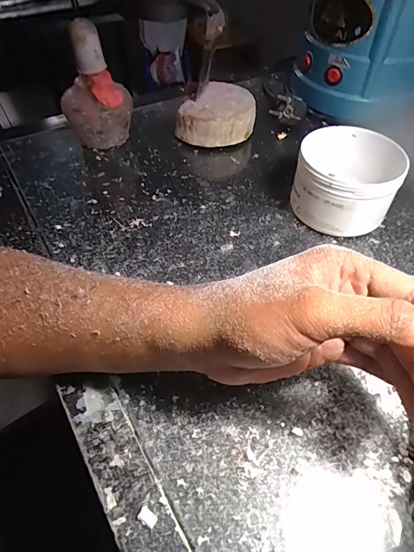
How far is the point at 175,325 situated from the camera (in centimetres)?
20.7

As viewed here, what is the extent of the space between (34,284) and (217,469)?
156mm

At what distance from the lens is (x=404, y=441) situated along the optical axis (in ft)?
0.80

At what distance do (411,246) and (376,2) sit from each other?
257 mm

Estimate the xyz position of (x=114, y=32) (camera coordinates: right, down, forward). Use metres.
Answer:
(-0.183, -0.480, 0.770)

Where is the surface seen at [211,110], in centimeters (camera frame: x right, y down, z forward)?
(0.4, -18.1, 42.7)

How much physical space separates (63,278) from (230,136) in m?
0.29

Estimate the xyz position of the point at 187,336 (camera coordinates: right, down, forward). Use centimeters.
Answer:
(-1.0, 3.2, 20.6)

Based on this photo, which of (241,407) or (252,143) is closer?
(241,407)

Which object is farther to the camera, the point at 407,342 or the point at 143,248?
the point at 143,248

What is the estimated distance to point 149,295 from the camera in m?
0.22

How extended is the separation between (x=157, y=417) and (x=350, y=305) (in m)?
0.14

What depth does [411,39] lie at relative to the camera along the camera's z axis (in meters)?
0.43

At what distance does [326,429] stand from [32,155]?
41.2cm

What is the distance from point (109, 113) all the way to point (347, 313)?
354mm

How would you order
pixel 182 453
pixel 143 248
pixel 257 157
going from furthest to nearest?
pixel 257 157, pixel 143 248, pixel 182 453

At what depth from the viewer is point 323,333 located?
17.8cm

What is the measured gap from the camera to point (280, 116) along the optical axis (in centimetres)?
47.2

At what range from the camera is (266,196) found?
1.308 ft

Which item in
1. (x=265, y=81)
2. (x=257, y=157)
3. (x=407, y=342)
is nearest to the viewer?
(x=407, y=342)

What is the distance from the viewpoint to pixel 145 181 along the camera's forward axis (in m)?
0.41

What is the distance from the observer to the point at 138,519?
0.21 metres

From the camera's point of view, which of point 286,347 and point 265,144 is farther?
point 265,144
